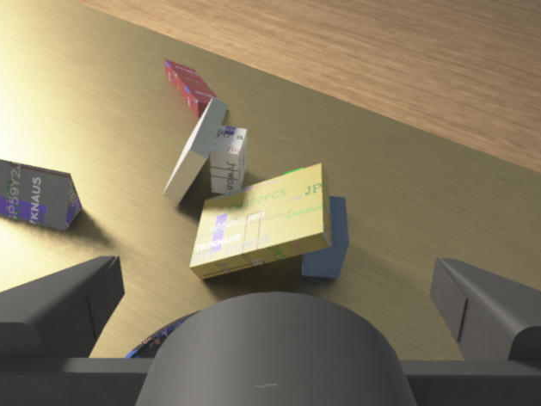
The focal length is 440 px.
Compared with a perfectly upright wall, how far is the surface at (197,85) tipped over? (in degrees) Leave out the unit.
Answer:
61
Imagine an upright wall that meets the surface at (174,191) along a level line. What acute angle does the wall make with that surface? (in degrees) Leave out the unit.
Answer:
0
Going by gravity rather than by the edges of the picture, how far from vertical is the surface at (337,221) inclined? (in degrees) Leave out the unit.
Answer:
90
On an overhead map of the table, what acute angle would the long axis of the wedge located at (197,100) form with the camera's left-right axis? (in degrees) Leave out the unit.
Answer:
61
